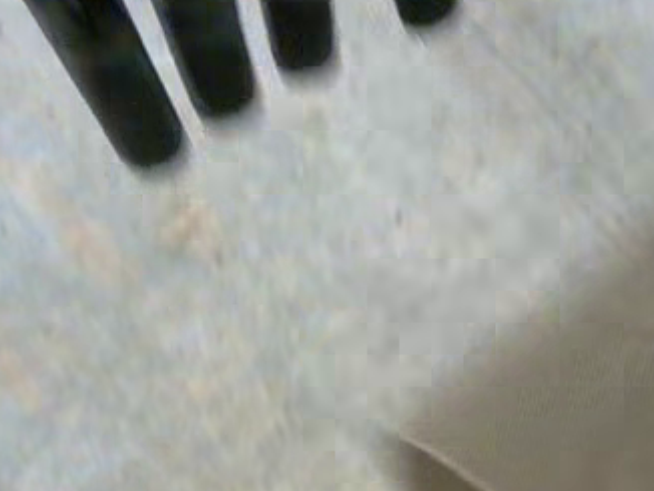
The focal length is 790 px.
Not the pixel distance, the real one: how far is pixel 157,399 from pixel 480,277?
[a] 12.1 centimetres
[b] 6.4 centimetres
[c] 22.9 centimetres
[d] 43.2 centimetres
c
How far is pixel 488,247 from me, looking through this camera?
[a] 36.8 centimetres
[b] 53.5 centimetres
b
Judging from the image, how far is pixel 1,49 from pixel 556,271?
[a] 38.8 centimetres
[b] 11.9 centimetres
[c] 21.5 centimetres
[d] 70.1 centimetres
a
